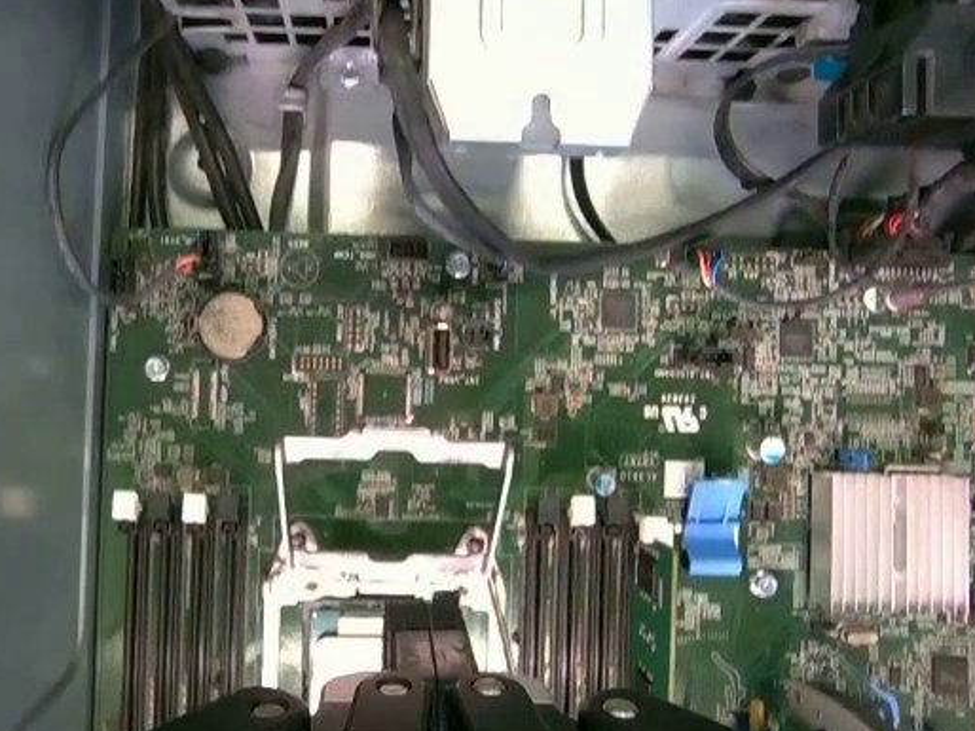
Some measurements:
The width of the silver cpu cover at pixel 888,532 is 4.8 centimeters.
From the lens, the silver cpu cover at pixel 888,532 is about 22.9 centimeters away.
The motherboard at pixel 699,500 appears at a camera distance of 23.2 centimeters.
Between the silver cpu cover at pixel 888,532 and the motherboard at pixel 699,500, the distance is 5.9 centimeters.
